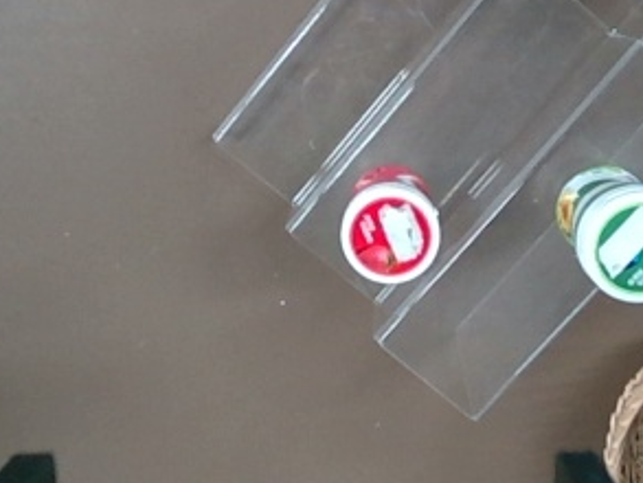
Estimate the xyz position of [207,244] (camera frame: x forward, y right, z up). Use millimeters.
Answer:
(656, -84, -2)

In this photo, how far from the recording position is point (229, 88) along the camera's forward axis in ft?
2.044

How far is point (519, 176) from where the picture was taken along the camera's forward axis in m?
0.587

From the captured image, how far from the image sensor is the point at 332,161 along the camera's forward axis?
0.621 metres

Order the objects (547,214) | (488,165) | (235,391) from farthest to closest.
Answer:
(235,391) → (488,165) → (547,214)

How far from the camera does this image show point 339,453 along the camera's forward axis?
0.689 metres

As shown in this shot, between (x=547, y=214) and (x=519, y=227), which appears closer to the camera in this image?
(x=547, y=214)

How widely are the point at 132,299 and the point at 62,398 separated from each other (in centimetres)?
10.0

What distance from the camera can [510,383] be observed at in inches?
25.69

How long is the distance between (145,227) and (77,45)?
0.464 ft

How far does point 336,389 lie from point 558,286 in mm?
193

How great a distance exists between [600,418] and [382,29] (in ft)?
1.102

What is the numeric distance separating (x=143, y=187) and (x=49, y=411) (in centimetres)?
19.7

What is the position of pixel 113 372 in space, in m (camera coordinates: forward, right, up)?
(0.692, -0.160, -0.099)

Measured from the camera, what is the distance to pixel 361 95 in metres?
0.617

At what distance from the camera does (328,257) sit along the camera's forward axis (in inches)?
24.78

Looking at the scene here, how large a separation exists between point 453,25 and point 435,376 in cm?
24.7

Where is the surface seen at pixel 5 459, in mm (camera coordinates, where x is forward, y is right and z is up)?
(719, -247, -169)

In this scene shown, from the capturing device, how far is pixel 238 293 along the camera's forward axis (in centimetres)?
66.3

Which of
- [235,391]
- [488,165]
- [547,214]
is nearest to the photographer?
[547,214]

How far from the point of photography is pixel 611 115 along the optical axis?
576mm

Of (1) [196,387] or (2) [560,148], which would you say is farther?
(1) [196,387]

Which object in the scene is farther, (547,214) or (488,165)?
(488,165)
